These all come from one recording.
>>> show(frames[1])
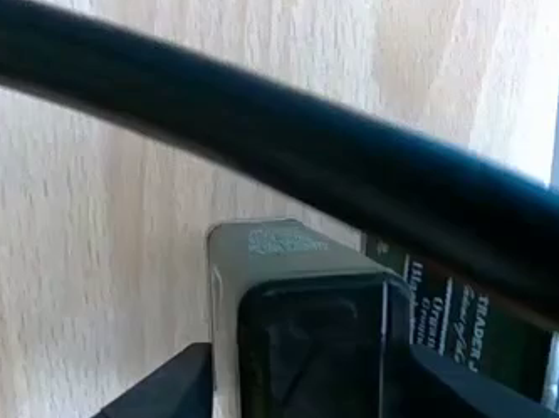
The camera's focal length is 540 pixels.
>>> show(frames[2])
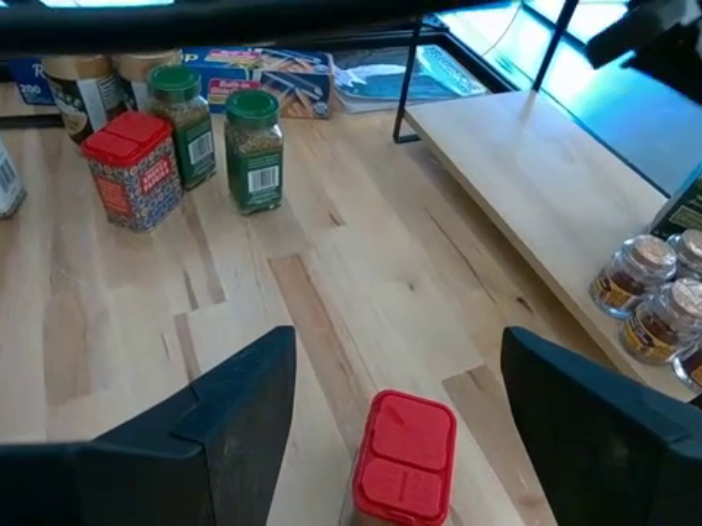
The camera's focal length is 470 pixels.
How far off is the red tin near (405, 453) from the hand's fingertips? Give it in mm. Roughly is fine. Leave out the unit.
154
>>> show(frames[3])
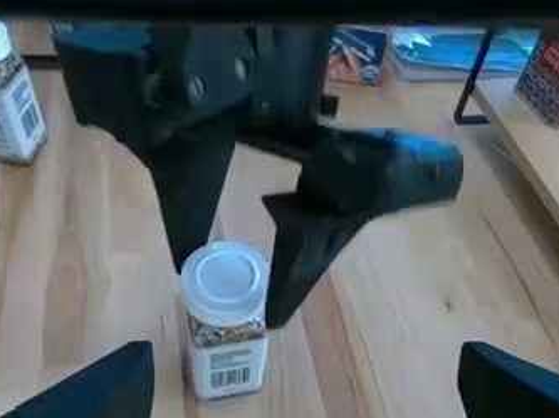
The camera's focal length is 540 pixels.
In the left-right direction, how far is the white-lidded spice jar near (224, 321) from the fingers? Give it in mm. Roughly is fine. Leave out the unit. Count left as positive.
28
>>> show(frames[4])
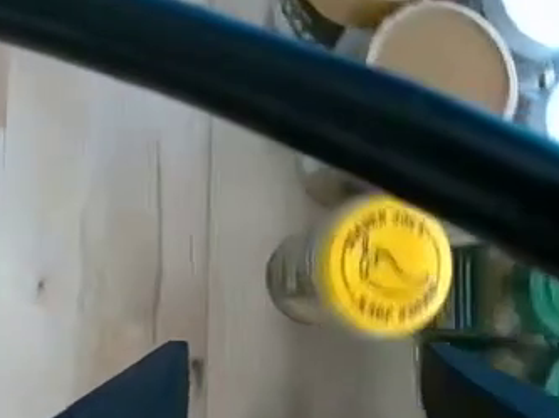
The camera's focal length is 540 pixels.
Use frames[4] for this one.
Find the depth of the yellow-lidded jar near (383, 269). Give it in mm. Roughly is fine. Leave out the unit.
187
